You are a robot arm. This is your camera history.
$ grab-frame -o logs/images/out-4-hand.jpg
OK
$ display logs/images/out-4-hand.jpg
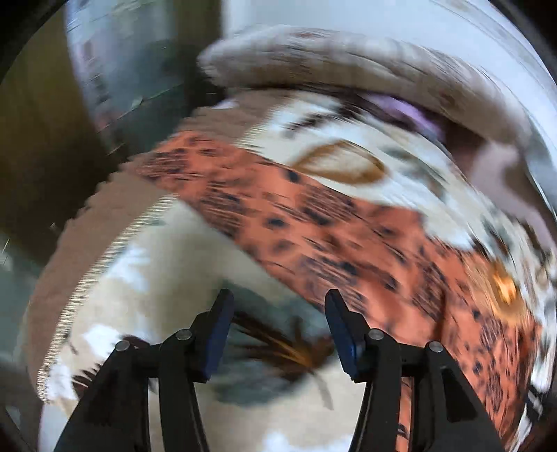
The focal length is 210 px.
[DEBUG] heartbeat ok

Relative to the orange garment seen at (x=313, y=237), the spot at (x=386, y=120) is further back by 13.4cm.
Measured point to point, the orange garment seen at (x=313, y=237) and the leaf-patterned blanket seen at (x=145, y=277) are 19.6cm apart.
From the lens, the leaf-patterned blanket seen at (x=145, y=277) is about 20.3cm away.
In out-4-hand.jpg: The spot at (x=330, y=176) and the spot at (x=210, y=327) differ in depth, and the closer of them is the spot at (x=210, y=327).
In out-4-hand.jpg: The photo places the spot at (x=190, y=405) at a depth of 4.5cm.
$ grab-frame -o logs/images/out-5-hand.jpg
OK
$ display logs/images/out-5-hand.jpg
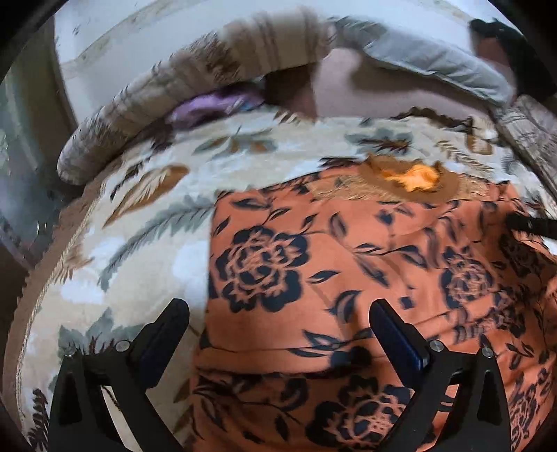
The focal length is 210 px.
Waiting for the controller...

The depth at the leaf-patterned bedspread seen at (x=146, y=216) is 25.3cm.
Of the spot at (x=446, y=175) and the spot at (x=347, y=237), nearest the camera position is the spot at (x=347, y=237).
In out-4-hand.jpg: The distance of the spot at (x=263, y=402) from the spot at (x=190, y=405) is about 14.6cm.
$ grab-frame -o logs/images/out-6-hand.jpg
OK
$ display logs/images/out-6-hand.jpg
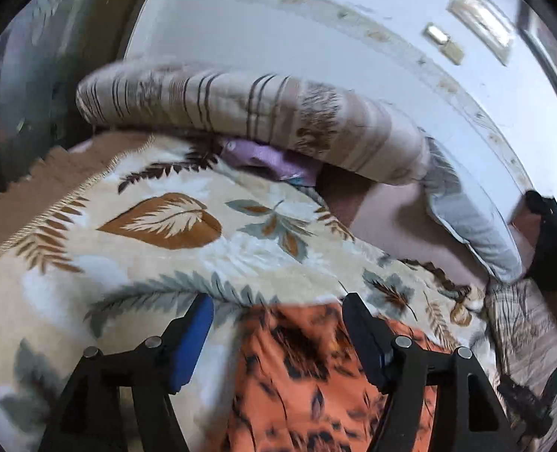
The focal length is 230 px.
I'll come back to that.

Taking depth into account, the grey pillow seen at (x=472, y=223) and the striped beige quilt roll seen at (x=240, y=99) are 58.4cm apart.
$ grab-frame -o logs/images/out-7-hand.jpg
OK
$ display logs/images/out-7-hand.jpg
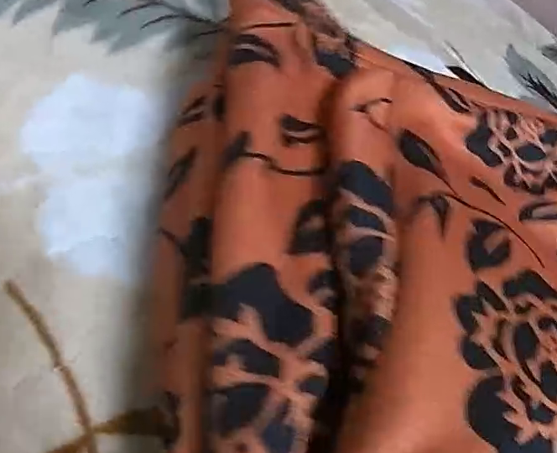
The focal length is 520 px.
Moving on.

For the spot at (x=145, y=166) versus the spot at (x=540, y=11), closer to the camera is the spot at (x=145, y=166).
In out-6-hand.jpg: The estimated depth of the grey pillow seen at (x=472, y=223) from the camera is 42.5cm.
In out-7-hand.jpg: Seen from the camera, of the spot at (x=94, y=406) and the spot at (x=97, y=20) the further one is the spot at (x=97, y=20).
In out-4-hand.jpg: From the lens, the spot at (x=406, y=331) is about 18.3cm away.
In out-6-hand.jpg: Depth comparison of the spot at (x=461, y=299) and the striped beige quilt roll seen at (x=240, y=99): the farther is the spot at (x=461, y=299).
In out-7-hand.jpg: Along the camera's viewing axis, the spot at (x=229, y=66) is 15.5cm out.
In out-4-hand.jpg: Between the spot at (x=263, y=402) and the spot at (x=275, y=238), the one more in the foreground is the spot at (x=263, y=402).
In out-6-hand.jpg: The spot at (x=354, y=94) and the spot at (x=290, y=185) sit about 22.7cm from each other.
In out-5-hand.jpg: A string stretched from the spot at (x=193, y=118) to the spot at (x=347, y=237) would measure 39.6cm.
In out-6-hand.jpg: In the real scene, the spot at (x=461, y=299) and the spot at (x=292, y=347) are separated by 61.9cm, point to point.
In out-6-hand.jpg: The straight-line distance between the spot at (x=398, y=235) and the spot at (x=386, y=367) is 52.3cm.
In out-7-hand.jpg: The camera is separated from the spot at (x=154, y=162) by 17.2cm.
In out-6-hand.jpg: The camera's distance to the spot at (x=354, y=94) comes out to 34.6cm.
